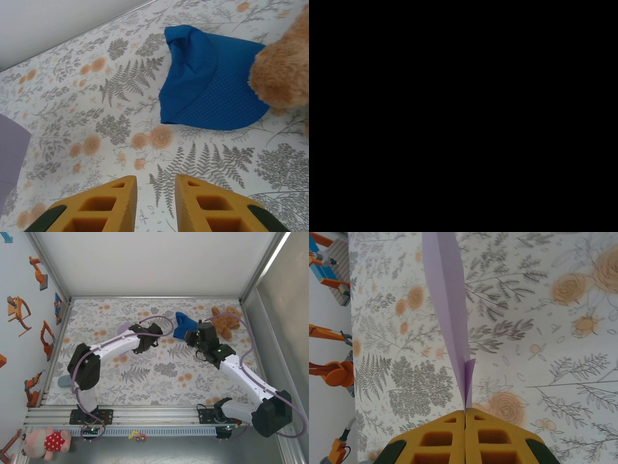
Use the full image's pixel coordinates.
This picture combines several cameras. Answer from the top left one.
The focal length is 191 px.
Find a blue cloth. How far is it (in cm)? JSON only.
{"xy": [212, 87], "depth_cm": 26.0}
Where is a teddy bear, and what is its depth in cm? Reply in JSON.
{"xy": [285, 67], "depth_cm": 16.7}
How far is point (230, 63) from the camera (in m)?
0.262
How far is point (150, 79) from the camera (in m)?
0.369
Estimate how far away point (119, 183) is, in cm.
8.2
